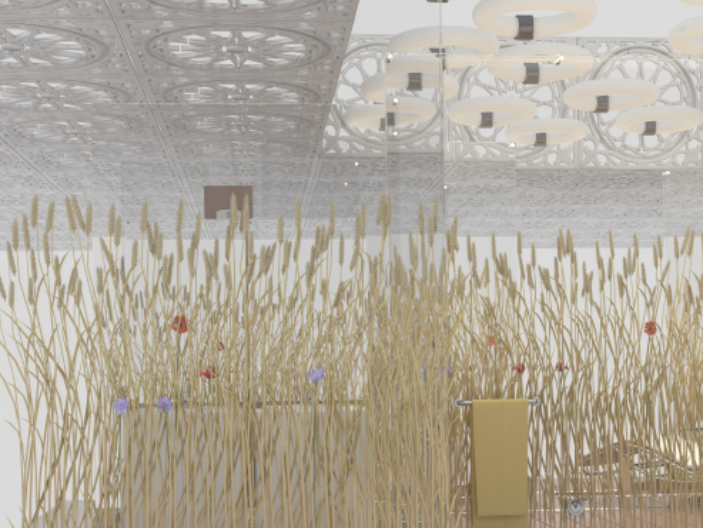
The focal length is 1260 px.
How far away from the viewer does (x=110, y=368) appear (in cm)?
498

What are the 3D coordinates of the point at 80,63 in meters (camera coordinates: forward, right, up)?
(5.06, -1.06, 0.78)

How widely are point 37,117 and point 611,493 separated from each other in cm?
325

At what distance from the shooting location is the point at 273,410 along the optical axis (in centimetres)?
501

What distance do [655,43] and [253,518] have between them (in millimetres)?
8142

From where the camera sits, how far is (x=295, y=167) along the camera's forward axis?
5094 mm

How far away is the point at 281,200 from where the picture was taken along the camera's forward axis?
508cm

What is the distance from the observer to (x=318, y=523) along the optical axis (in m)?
4.98

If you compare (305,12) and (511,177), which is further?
(511,177)

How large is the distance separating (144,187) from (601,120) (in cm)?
258

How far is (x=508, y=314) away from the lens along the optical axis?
637cm

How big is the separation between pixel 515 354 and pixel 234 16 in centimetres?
229

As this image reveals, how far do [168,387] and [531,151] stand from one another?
2.43m

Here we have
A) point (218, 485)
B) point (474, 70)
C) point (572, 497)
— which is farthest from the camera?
point (474, 70)

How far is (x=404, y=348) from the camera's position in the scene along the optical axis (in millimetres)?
5062

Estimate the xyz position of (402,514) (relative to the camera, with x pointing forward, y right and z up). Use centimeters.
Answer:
(501, 21, -100)

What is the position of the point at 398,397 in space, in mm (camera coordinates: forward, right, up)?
(5046, 189, -535)

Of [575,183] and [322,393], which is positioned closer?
[322,393]

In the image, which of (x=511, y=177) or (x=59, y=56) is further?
(x=511, y=177)

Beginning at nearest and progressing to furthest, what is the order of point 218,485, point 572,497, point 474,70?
point 218,485, point 572,497, point 474,70

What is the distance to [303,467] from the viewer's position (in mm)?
4993

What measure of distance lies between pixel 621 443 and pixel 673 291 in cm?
82

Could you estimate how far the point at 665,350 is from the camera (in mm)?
6413
